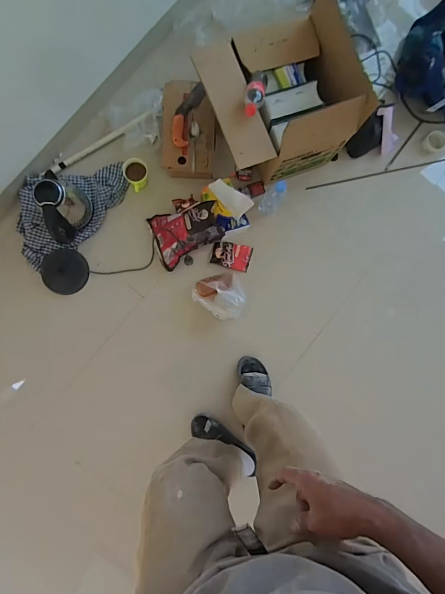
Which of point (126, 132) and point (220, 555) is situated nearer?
point (220, 555)

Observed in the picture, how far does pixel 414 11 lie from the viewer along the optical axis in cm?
144.3

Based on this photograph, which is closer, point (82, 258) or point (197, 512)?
point (197, 512)

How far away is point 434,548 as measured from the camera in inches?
14.87

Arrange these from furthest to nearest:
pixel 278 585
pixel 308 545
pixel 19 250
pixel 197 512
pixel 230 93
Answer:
pixel 19 250, pixel 230 93, pixel 197 512, pixel 308 545, pixel 278 585

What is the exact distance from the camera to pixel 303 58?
42.24 inches

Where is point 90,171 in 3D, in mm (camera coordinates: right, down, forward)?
(-469, -444, 1191)

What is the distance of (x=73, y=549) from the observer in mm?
1255

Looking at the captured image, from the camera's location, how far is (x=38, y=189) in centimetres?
97.6

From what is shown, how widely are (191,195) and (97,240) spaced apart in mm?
374

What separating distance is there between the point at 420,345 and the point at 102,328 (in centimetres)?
194.6

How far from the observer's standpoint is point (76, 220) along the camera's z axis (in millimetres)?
1147

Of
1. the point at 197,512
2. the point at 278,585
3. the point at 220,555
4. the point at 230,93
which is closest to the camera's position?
the point at 278,585

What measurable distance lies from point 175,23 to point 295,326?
122.4cm

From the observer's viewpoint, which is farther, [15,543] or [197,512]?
[15,543]

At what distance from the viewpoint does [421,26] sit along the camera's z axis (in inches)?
49.12

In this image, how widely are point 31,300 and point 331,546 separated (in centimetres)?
114.0

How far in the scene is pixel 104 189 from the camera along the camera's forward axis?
1.19 metres

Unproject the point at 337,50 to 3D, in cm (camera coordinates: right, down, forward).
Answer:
(33.6, -72.4, 99.2)

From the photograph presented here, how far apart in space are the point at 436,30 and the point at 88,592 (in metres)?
2.37

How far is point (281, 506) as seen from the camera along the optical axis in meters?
0.56

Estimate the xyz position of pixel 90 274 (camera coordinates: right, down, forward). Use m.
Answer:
(-0.471, -0.080, 1.196)

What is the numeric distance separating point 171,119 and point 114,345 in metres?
0.82
